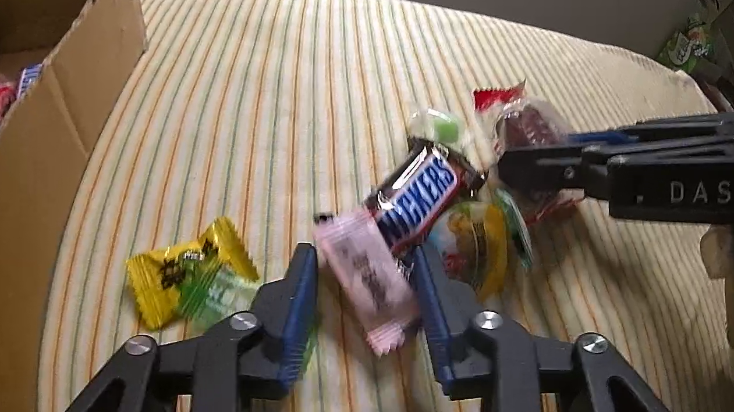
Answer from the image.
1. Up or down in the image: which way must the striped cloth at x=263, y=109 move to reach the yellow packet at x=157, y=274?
Down
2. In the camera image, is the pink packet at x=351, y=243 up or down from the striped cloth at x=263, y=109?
Down
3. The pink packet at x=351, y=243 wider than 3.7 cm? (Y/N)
N
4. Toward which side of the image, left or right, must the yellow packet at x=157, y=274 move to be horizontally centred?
Right
